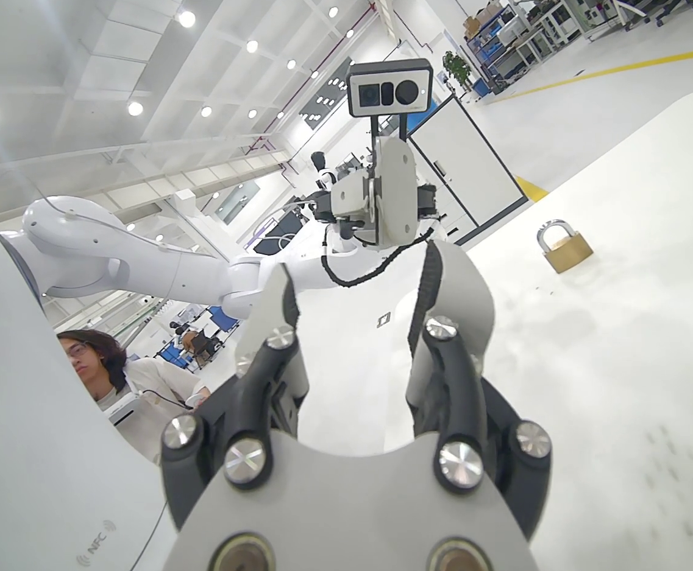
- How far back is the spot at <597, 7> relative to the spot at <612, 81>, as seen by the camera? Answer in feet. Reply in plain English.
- The spot at <597, 7> is farther from the camera than the spot at <612, 81> by 2.7 feet.
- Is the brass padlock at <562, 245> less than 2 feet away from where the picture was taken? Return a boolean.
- true
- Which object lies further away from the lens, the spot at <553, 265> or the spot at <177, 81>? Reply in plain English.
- Of the spot at <553, 265> and the spot at <177, 81>, the one sitting further away is the spot at <177, 81>.
